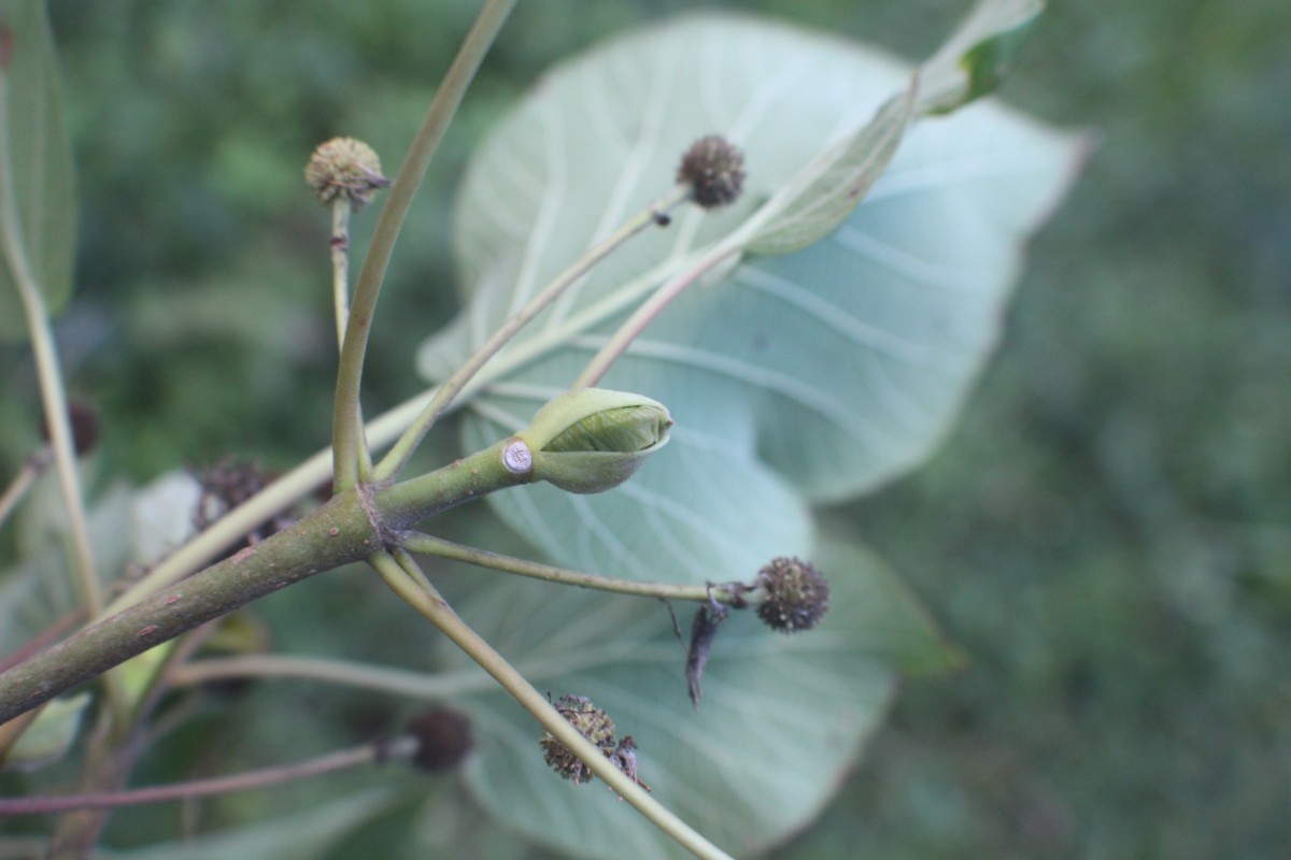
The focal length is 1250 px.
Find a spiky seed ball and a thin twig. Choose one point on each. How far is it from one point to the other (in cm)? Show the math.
Spiky seed ball: at (586, 729), depth ≈ 16.4 cm
Thin twig: at (568, 574), depth ≈ 16.7 cm
Gap across the image ≈ 2.0 cm
Depth gap = 16.7 - 16.4 = 0.3 cm
Distance = √(gap across the image² + depth gap²) = √(2.0² + 0.3²) = 2.0 cm
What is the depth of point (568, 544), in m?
0.24
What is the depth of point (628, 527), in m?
0.25
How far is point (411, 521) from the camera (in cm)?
16.7
